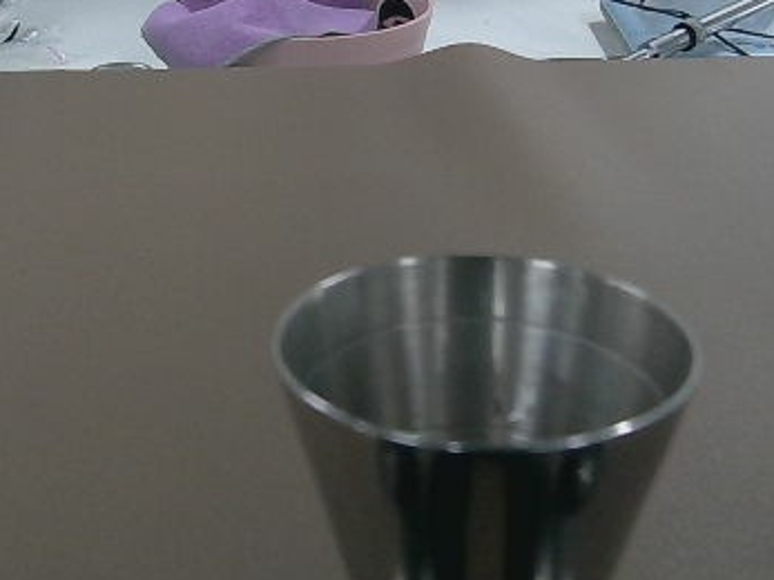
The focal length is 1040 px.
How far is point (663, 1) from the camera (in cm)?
106.8
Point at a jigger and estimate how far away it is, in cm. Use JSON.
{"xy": [487, 402], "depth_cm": 19.3}
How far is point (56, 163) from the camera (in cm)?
48.0
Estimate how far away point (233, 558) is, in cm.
25.7
